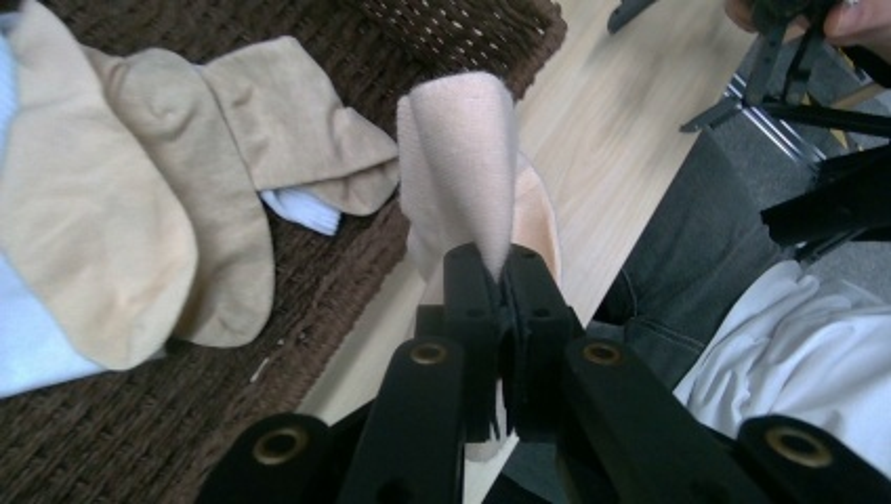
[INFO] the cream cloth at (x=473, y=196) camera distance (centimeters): 10.8
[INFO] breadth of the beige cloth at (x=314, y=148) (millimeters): 65
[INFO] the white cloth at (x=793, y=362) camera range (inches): 14.9
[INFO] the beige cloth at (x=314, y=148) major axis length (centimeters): 11.7
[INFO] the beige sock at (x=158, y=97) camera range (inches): 9.2
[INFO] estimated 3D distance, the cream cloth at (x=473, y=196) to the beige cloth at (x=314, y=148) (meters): 0.177
